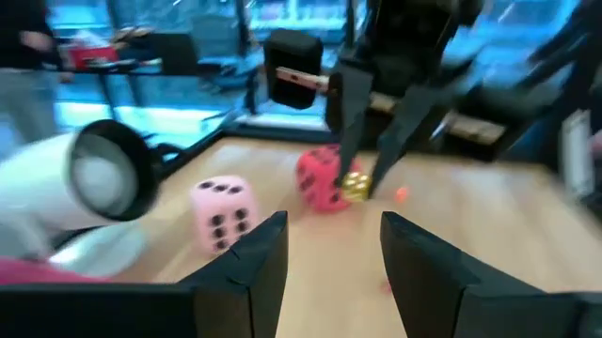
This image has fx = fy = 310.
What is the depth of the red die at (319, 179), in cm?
48.5
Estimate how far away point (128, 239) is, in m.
0.41
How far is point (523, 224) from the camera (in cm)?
45.5
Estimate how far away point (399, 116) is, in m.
0.20
